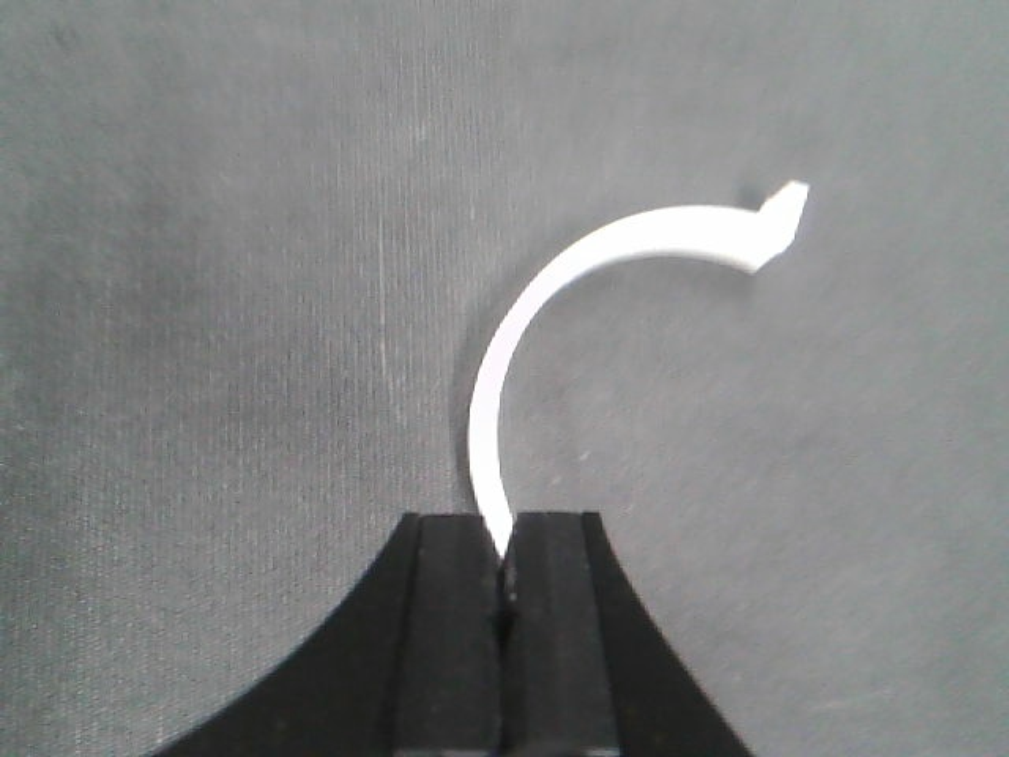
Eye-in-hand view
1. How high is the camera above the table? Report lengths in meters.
0.279
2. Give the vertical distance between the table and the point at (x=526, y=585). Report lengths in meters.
0.189
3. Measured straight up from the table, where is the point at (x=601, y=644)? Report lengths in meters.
0.198
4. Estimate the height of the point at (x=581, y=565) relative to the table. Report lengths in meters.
0.186
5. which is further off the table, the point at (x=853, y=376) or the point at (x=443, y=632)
point at (x=443, y=632)
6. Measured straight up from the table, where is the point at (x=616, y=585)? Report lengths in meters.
0.189
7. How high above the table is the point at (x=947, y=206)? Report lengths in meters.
0.000
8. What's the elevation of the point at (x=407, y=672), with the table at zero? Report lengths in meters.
0.199
